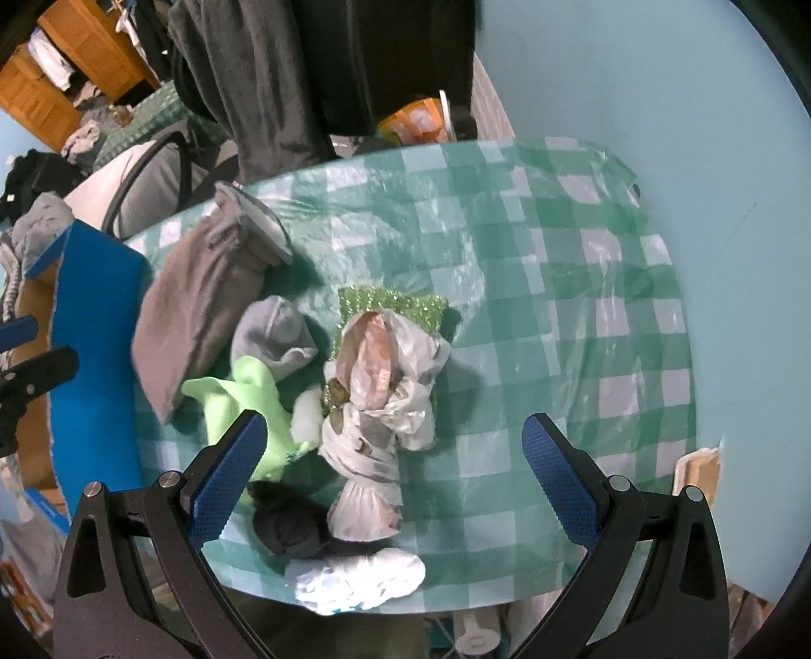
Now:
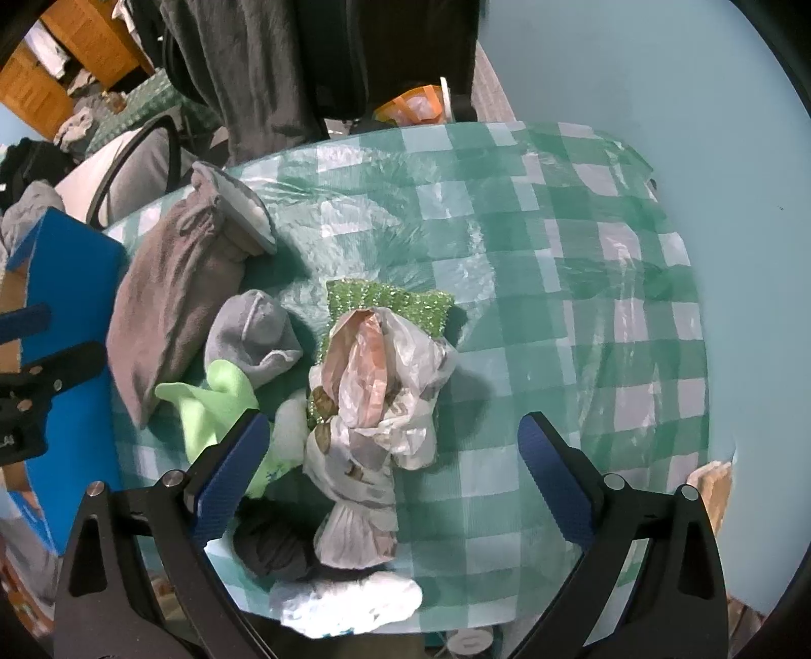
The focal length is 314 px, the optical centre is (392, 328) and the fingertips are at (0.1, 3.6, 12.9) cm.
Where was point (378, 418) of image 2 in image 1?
[384, 402]
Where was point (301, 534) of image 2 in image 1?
[316, 510]
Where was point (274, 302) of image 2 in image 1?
[293, 307]
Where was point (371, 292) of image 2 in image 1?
[377, 297]
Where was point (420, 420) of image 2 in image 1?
[419, 402]
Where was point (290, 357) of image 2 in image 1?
[308, 354]
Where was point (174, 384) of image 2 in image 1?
[202, 379]
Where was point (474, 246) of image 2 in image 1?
[466, 255]
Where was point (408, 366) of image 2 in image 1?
[408, 356]
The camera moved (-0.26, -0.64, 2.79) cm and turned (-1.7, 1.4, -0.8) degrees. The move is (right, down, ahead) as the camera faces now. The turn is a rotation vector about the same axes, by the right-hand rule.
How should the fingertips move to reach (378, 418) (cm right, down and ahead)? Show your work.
Same point in image 1: (384, 402)
Lens distortion: small
Corrected for the turn = (384, 402) rotated by (1.7, -1.4, 0.8) degrees = (375, 392)
Parallax in y = 392 - 418 = -26 px
Pixels from centre = 392 - 328 = 64 px
Depth = (focal length × move down - pixels from centre × move ahead) / parallax = (314 × (-0.64) - 64 × 2.79) / (-26) = (-200.96 - 178.56) / (-26) = -379.52 / (-26) = 14.6 cm
Right of the camera = (x - centre x) × depth / focal length = (378 - 392) × 14.6 / 314 = -0.7 cm
Down from the camera = (y - centre y) × depth / focal length = (418 - 328) × 14.6 / 314 = 4.2 cm
Offset = (right, down, depth) - fingertips = (-0.7, 4.2, 14.6) - (0.1, 3.6, 12.9) = (-0.8, 0.6, 1.7) cm
Between the fingers? maybe
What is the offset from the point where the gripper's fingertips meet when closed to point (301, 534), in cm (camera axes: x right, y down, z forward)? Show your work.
Same point in image 1: (316, 510)
Lens distortion: too large to triangulate
Depth ≈ 15.2 cm
Right of the camera ≈ -5.4 cm
Down from the camera ≈ 12.2 cm
Offset = (right, down, depth) - fingertips = (-5.4, 12.2, 15.2) - (0.1, 3.6, 12.9) = (-5.5, 8.6, 2.3) cm
Between the fingers? no
